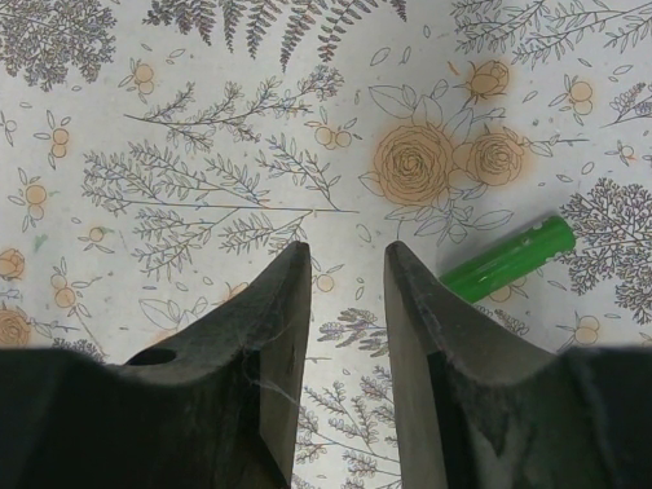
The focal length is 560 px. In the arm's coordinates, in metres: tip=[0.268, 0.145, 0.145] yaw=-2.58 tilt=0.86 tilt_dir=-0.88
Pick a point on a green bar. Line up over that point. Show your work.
Green bar: pixel (516, 256)
Going straight down, the gripper lands at: (390, 212)
Offset right in the image ≈ 0.061 m
Offset up in the image ≈ -0.019 m
Image right, in the arm's axes = (cos(yaw), sin(yaw)) = (cos(-2.58), sin(-2.58)) = (-0.846, -0.533)
Image up, in the arm's axes = (-sin(yaw), cos(yaw)) = (0.533, -0.846)
Move = offset right × image right + offset up × image up = 0.061 × (-0.846, -0.533) + (-0.019) × (0.533, -0.846) = (-0.062, -0.016) m
Target = tip + move = (0.268, 0.145) + (-0.062, -0.016) = (0.206, 0.129) m
Distance to move = √((-0.062)² + (-0.016)²) = 0.064 m
Lined up before moving (within 0.02 m)? 0.064 ≥ 0.02, so no
